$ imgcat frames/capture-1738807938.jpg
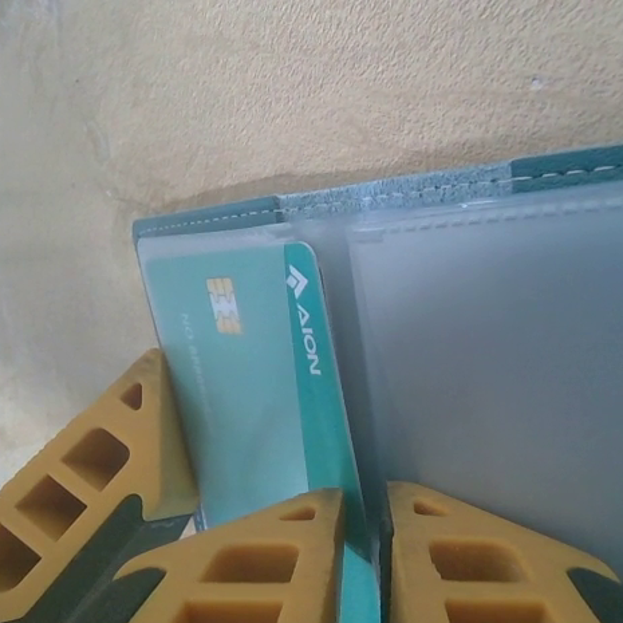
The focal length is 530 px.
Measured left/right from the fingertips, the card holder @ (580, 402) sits 29 mm to the right.
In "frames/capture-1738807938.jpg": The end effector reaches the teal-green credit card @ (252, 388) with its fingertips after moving 23 mm to the left, 11 mm up and 20 mm forward.
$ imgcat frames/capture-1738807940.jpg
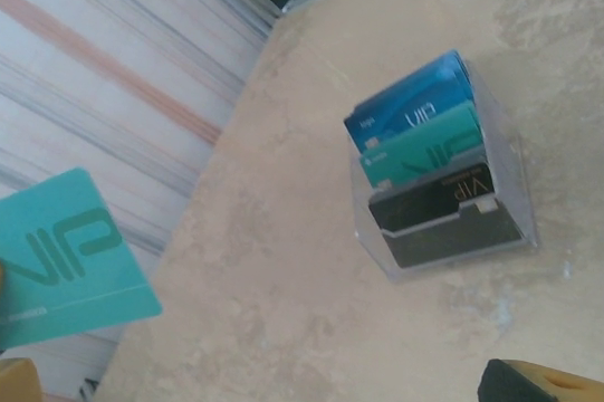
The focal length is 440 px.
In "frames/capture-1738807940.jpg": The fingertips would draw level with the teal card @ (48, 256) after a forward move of 55 mm.
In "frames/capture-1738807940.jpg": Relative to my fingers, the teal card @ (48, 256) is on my left.
